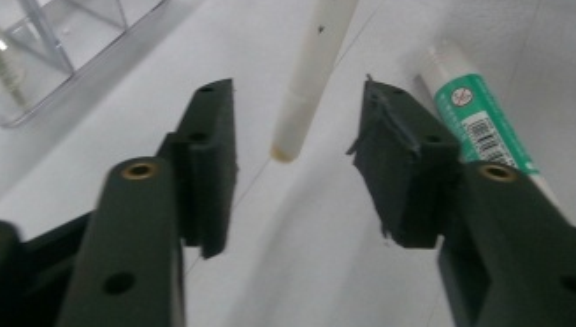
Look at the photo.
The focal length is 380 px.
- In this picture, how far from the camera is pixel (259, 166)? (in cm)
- Around 18.0 centimetres.
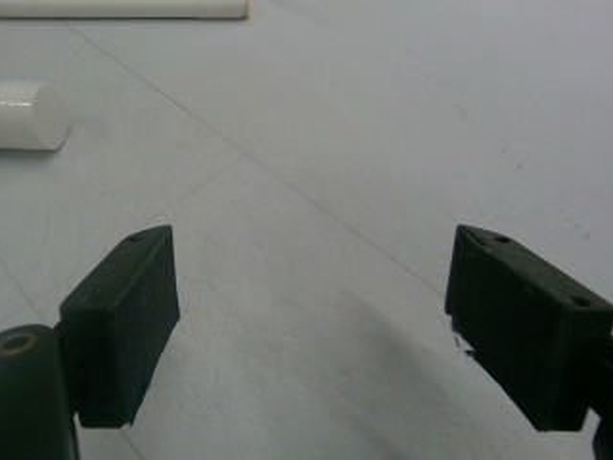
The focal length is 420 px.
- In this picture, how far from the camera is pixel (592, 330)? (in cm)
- Around 6.9 centimetres.
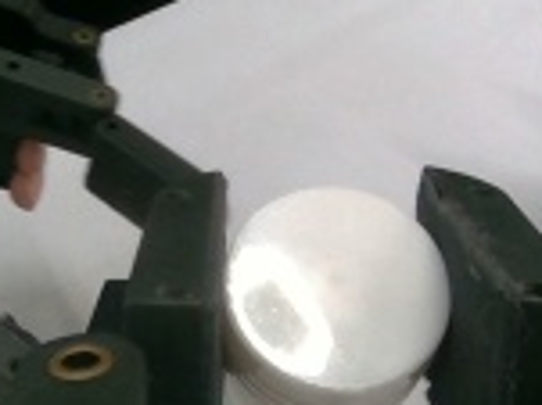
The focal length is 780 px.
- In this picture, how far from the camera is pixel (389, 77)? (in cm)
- Around 38.8 centimetres.
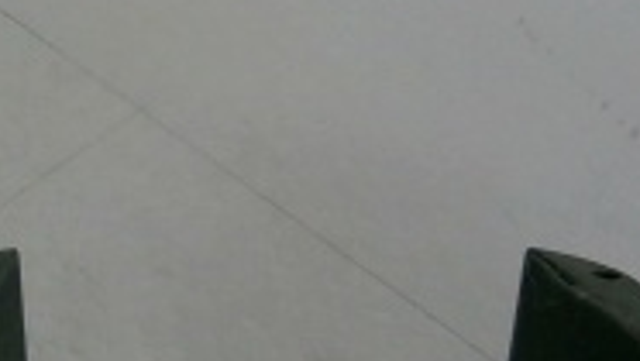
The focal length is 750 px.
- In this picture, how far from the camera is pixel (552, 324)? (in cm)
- Around 8.7 centimetres.
